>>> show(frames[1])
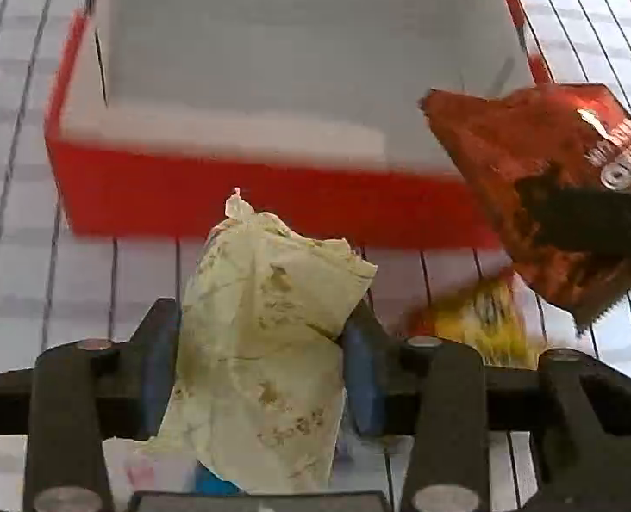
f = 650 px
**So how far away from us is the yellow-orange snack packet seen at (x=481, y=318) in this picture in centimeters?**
33.3

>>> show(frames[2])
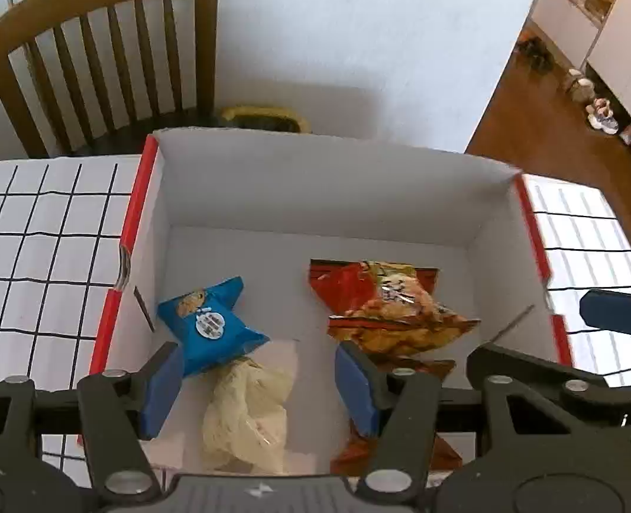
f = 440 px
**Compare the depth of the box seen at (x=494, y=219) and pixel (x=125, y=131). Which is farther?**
pixel (x=125, y=131)

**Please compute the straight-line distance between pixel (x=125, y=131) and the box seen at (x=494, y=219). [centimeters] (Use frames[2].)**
79.6

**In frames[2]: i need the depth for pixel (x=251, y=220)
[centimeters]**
36.2

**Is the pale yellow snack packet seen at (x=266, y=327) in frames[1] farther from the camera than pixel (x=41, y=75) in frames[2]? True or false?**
False

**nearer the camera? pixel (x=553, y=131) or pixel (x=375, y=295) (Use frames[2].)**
pixel (x=375, y=295)

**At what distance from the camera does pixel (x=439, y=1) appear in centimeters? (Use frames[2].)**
93.1

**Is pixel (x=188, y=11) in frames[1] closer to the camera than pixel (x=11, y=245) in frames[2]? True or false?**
False

